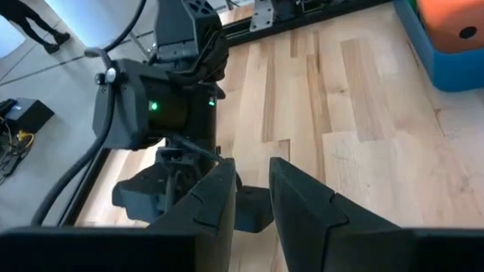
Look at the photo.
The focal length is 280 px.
The orange-red cube located at 454,5 is positioned to the gripper's right.
Only counting the approach direction, the orange-red cube located at 454,5 is forward of the fingertip plane by 25.7 cm.
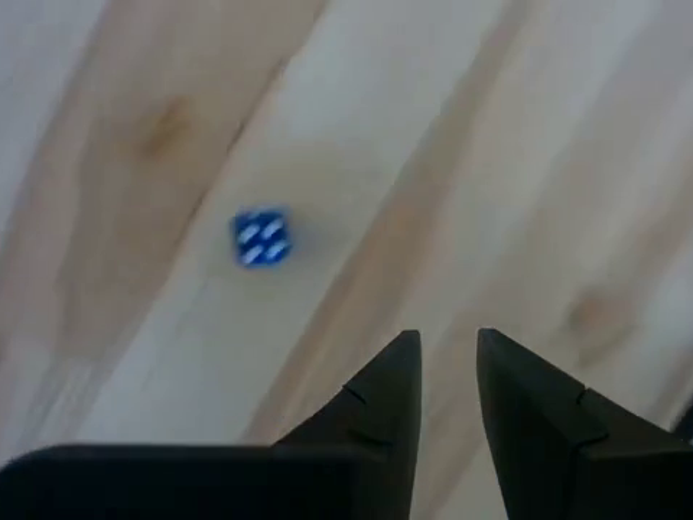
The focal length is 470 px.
The small blue die is positioned to the gripper's left.
Only counting the approach direction, the small blue die is forward of the fingertip plane by 3.4 cm.
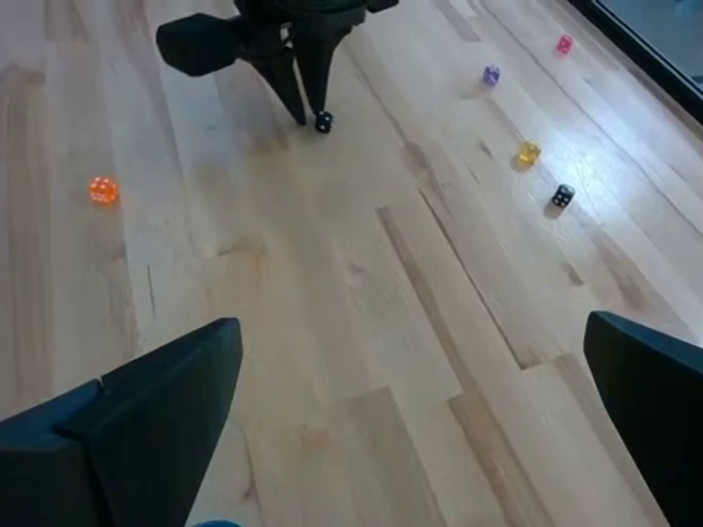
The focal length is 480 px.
The yellow die located at 527,154 is positioned to the gripper's right.
Only counting the approach direction, the yellow die located at 527,154 is forward of the fingertip plane by 34.6 cm.
